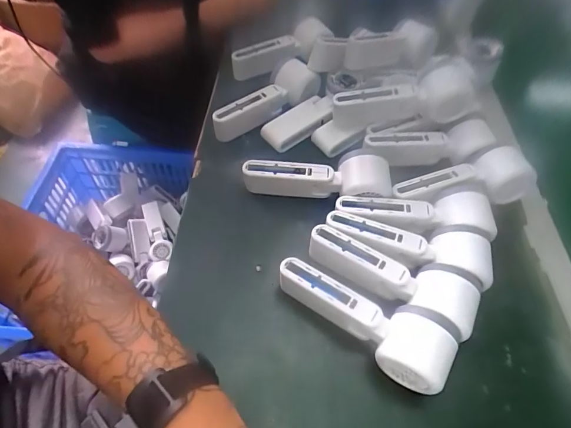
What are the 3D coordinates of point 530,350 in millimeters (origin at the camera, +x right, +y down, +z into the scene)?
(234, 131, 353)

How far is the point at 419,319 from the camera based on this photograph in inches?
12.13

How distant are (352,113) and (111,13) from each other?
394 millimetres

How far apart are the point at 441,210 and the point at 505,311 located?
118 millimetres

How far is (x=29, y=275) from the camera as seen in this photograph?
0.301 m

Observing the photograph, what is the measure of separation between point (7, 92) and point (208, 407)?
147.6cm

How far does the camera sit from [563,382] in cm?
33.7

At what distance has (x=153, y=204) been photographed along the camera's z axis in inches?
35.20

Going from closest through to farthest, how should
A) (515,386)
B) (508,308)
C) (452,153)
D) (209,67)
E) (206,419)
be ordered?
(206,419) → (515,386) → (508,308) → (452,153) → (209,67)

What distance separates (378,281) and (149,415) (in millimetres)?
221

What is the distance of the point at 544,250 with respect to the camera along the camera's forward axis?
0.420 meters

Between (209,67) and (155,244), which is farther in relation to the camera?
(155,244)

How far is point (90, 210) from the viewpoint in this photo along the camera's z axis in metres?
0.875

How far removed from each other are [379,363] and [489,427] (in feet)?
0.361

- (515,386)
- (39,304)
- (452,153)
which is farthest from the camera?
(452,153)

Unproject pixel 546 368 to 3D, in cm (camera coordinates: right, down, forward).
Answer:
(24.3, 14.4, 34.4)

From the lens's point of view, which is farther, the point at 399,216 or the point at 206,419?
the point at 399,216

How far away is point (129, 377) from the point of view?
265 mm

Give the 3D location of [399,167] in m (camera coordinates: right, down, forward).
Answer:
(0.143, -0.059, 0.462)

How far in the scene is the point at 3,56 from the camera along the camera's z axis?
4.125 ft

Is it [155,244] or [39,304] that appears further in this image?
[155,244]

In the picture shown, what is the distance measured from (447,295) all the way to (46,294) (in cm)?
34.0

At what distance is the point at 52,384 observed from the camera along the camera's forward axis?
0.437 m
